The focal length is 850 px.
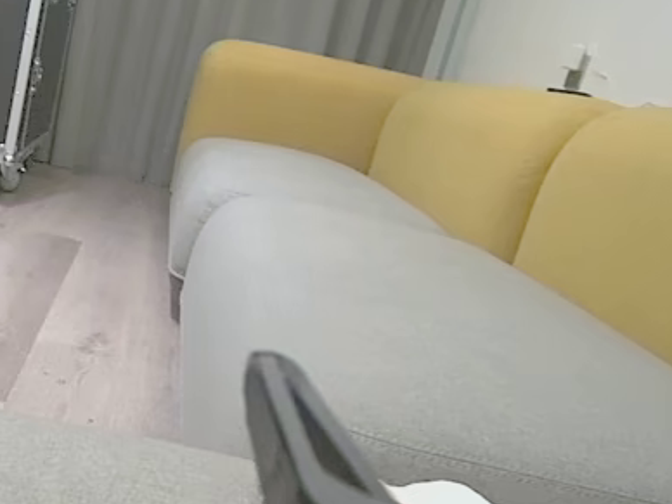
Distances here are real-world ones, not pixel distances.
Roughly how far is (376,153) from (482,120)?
31.49 inches

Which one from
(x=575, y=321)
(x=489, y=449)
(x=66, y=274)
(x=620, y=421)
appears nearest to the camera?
(x=489, y=449)

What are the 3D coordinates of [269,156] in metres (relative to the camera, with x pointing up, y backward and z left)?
(0.268, -2.473, 0.188)

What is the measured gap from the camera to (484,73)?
10.303 ft

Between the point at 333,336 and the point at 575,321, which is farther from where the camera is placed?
the point at 575,321

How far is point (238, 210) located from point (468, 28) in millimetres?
2107

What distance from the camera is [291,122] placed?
288.6 cm

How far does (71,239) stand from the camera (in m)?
2.35

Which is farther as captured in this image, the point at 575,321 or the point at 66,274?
the point at 66,274

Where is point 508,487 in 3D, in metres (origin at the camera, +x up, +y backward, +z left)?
(-0.188, -0.725, -0.132)

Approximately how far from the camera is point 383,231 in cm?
151.6

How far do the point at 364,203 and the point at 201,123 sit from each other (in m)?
1.09

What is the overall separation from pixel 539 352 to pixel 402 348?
0.19 m

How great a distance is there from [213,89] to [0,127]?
2.407ft

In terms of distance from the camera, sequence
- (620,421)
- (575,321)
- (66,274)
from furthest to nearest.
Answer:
(66,274), (575,321), (620,421)

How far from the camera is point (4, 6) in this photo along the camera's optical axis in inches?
94.50

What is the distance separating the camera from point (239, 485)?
1.465 feet

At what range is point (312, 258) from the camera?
1.18 m

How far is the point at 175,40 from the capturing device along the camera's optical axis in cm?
358.7

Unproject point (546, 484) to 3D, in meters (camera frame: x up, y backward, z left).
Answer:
(-0.186, -0.735, -0.161)

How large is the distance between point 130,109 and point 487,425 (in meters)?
3.10

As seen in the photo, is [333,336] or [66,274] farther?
[66,274]

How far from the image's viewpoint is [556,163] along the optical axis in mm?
1783
